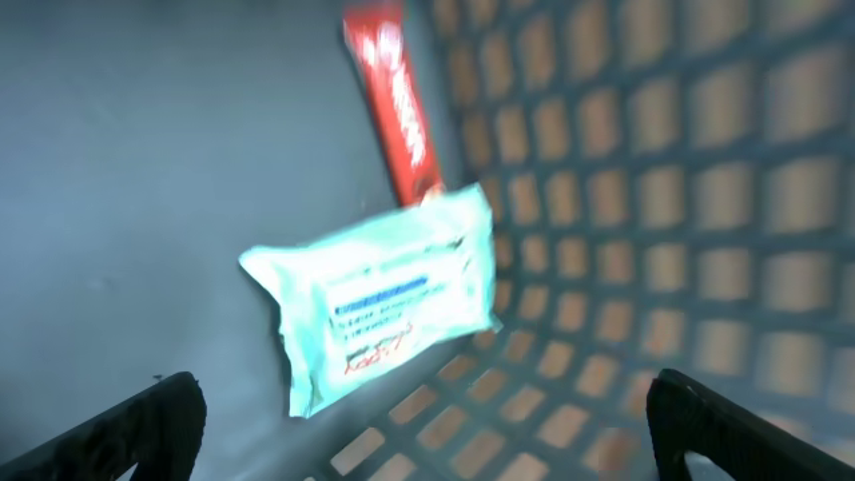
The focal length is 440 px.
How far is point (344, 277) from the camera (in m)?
0.205
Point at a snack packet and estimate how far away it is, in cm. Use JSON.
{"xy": [381, 291], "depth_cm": 21.4}
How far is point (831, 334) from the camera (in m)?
0.162
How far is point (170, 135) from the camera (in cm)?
17.1
